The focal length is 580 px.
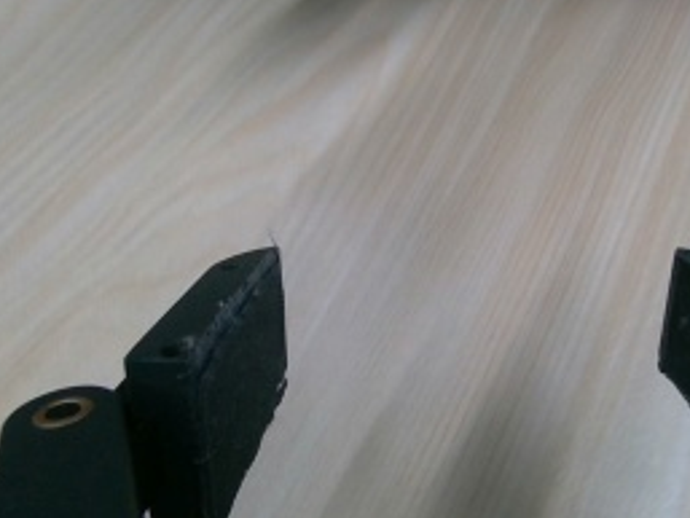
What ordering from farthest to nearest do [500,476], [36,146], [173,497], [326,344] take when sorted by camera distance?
[36,146]
[326,344]
[500,476]
[173,497]

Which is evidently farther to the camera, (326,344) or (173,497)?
(326,344)

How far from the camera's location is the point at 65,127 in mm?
196

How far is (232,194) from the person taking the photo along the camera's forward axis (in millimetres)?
176

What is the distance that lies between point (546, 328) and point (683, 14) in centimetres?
13.9

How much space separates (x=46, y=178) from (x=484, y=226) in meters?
0.131

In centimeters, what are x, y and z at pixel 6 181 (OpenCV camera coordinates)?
(-9.9, -2.3, 18.8)

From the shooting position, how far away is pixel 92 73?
0.208 metres

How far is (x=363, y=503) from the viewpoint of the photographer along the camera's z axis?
0.129m

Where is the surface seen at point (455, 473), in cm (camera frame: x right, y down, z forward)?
(2.5, 4.8, 13.0)

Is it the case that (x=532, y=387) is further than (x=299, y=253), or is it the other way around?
(x=299, y=253)

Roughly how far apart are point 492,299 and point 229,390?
0.294ft

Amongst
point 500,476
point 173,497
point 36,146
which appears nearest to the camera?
point 173,497

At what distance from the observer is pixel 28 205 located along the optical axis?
0.597ft

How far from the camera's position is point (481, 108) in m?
0.183

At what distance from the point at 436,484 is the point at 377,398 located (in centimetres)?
2.4

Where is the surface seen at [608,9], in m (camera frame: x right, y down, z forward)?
(0.096, -0.092, 0.201)

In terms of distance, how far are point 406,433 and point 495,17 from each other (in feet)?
0.494

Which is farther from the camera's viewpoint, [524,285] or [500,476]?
[524,285]

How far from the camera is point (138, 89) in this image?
0.202 metres

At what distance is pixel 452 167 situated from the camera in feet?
0.564

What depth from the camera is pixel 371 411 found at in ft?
0.456

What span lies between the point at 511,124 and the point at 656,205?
0.165 feet
